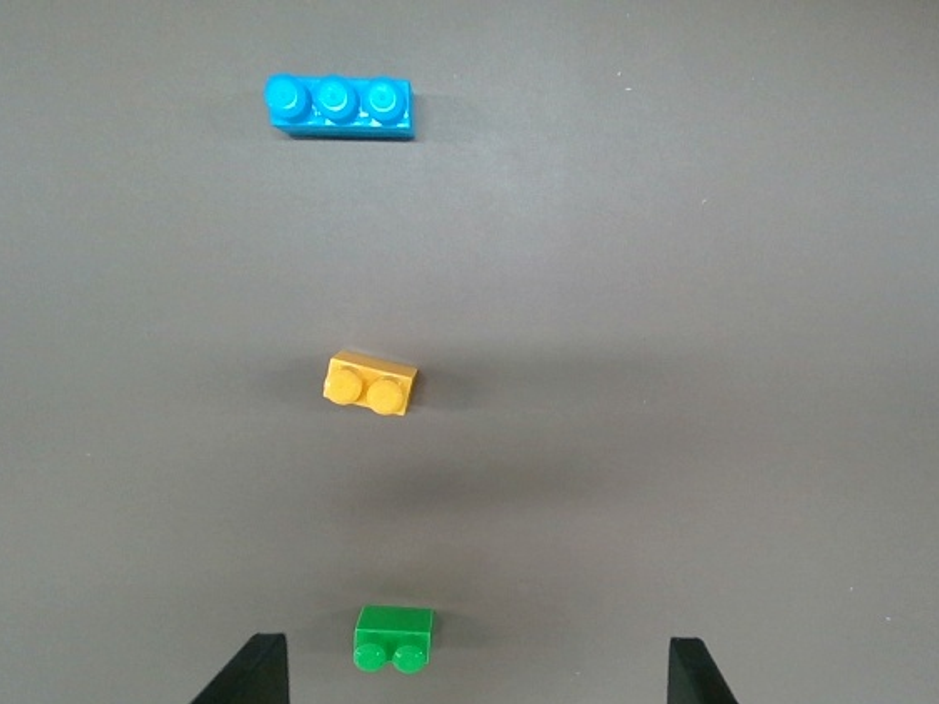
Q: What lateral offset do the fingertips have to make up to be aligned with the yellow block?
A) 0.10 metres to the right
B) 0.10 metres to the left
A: B) 0.10 metres to the left
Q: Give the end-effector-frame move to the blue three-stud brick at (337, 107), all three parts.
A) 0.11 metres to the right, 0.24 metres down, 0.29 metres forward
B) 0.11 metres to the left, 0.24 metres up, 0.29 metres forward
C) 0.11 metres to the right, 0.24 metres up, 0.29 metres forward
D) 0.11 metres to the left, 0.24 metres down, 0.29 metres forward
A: B) 0.11 metres to the left, 0.24 metres up, 0.29 metres forward
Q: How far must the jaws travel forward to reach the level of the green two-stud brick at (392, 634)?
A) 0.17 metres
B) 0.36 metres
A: B) 0.36 metres
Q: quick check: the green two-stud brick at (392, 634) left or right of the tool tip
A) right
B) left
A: B) left
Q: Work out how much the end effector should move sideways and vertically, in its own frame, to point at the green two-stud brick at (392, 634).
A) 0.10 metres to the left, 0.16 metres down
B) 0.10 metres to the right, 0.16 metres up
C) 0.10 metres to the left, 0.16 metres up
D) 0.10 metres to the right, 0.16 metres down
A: A) 0.10 metres to the left, 0.16 metres down
